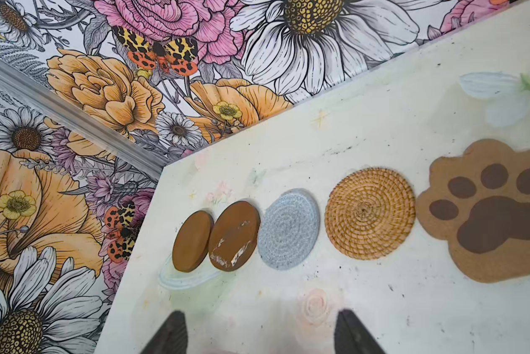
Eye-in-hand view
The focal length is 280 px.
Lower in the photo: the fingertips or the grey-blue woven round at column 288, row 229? The fingertips are lower in the photo.
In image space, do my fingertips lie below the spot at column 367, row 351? No.
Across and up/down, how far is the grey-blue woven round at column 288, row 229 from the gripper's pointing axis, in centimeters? It's 4.4 centimeters to the right and 16.5 centimeters down in the gripper's frame.
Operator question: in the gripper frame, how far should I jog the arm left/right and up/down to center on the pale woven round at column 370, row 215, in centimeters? To center the pale woven round at column 370, row 215 on the tool axis, the gripper moves 13.1 centimeters to the right and 10.8 centimeters down.
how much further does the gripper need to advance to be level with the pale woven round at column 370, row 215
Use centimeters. About 20.3 centimeters.
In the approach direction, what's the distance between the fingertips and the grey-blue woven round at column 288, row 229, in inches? Approximately 9.9 inches.
